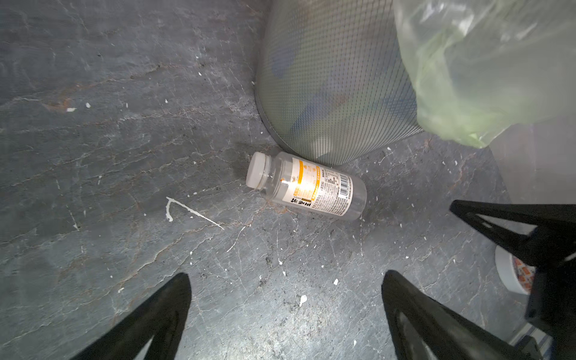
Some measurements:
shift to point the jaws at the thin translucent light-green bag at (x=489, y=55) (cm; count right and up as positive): [10, 9]
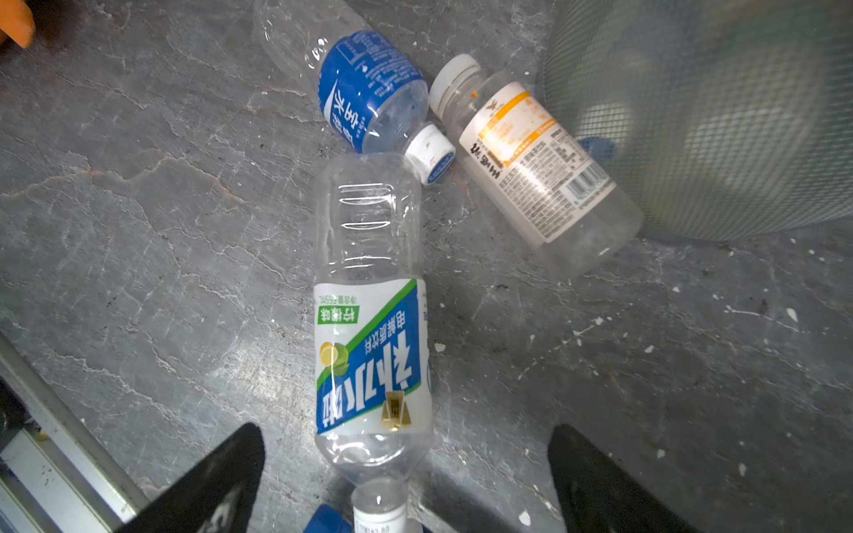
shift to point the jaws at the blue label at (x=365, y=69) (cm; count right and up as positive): [-2, 11]
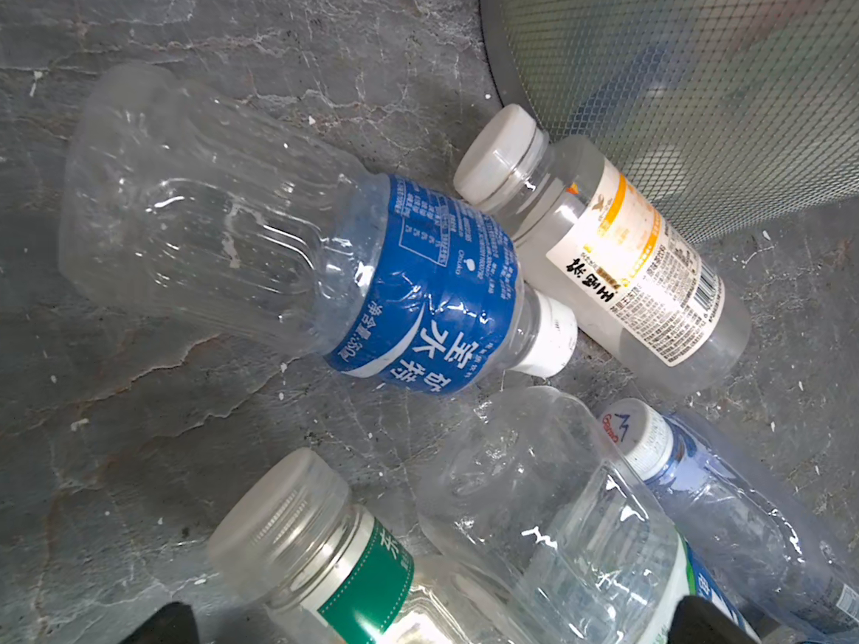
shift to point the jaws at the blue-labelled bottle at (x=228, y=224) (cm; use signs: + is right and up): [-5, 6]
